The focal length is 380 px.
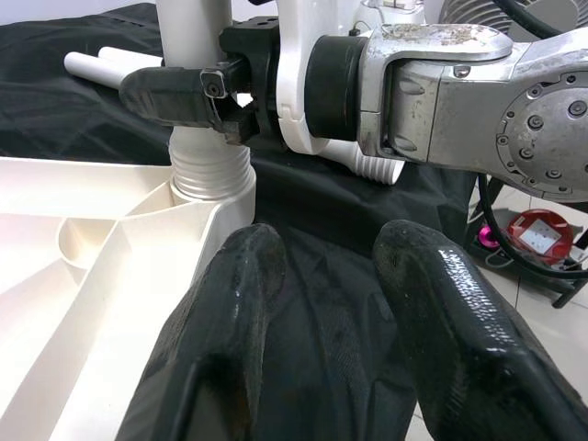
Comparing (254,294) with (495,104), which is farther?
(495,104)

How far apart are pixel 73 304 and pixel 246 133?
0.376 ft

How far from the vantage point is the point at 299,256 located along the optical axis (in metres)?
0.270

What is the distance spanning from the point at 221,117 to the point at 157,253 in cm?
10.6

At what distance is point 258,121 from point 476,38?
89 mm

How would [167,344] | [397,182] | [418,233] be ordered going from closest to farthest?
[167,344] < [418,233] < [397,182]

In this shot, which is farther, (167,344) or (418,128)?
(418,128)

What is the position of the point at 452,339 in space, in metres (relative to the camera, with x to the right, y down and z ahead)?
(0.024, 0.019, 0.059)

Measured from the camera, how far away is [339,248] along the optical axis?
0.910ft

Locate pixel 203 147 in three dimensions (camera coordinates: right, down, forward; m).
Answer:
(-0.052, -0.039, 0.208)

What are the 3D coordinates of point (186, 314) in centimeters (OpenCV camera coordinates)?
(-1.9, 1.7, 6.4)

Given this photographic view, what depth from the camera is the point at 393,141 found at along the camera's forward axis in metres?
0.156

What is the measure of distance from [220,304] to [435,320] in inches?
1.44

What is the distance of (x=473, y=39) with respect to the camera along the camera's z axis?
0.136 m

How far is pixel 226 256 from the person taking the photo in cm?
7.6

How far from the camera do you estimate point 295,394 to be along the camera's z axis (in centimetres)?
20.1

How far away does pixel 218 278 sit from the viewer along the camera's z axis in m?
0.069

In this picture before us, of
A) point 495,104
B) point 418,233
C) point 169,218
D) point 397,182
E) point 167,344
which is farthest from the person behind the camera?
point 397,182

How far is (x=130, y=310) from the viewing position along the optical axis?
7.71 inches

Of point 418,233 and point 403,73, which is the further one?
point 403,73

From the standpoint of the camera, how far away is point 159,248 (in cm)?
22.4

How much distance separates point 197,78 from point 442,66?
95 millimetres

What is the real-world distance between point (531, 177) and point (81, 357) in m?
0.208
